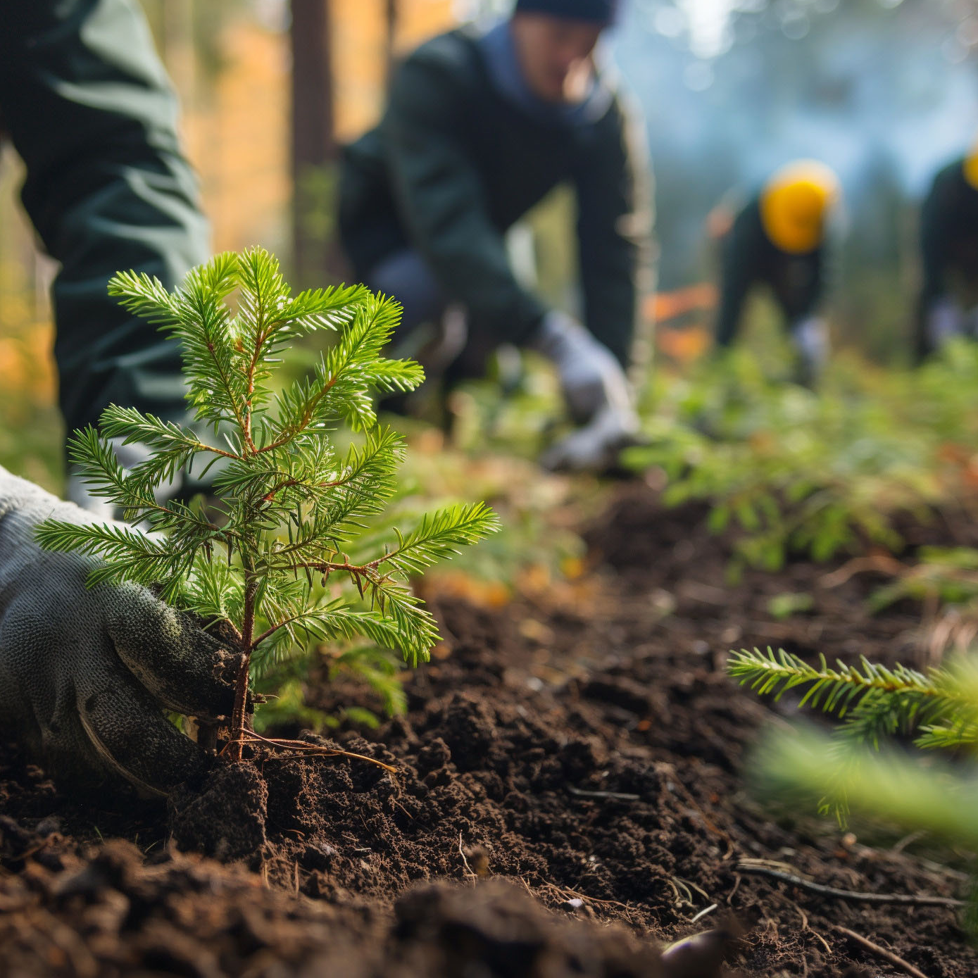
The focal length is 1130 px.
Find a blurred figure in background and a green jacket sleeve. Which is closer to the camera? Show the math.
Blurred figure in background: at (506, 168), depth ~ 184.9 cm
Green jacket sleeve: at (450, 201), depth ~ 162.4 cm
Compare the depths: 162.4 < 184.9
Closer to the camera: green jacket sleeve
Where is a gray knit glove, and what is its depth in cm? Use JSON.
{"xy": [28, 611], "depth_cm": 51.3}
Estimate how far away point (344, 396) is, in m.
0.460
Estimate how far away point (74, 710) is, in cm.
51.5
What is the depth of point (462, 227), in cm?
161.1
